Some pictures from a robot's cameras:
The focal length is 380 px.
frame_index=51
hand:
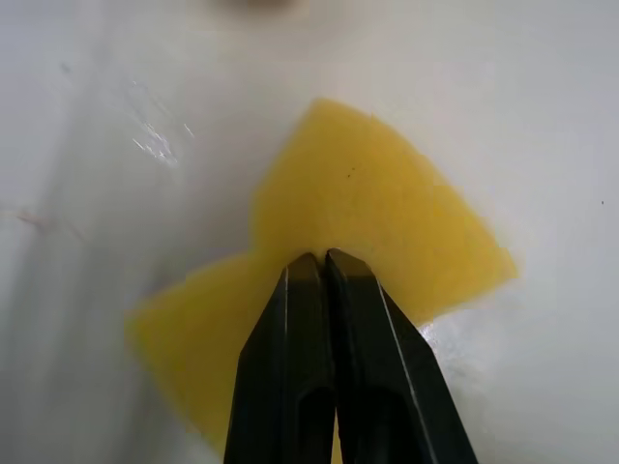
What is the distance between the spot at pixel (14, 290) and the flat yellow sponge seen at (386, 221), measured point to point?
12 centimeters
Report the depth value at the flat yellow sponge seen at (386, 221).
10 centimeters
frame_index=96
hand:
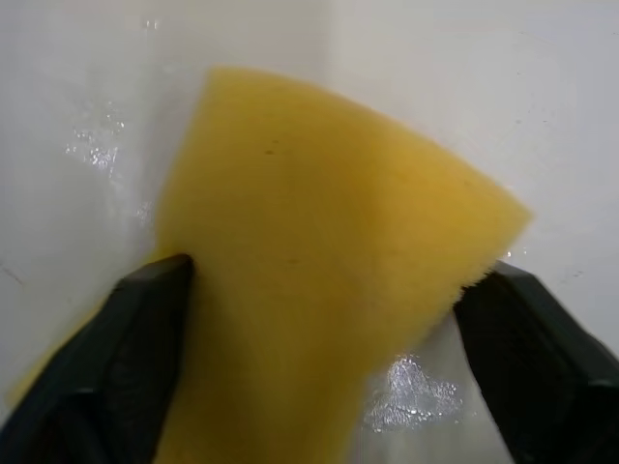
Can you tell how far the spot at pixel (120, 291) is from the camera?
7 centimeters
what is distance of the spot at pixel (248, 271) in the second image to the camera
8 centimeters
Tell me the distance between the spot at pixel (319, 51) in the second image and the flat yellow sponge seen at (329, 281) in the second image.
6 centimeters
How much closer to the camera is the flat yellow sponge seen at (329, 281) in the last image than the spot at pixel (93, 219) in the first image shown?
5 centimeters
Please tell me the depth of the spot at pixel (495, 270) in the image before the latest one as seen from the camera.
10 centimeters
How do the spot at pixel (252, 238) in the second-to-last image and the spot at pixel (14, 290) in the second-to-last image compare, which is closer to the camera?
the spot at pixel (252, 238) in the second-to-last image
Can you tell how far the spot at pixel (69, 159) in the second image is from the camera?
10 centimeters
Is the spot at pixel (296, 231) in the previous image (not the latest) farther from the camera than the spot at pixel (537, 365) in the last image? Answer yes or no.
yes
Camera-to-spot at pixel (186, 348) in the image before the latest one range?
10 centimeters
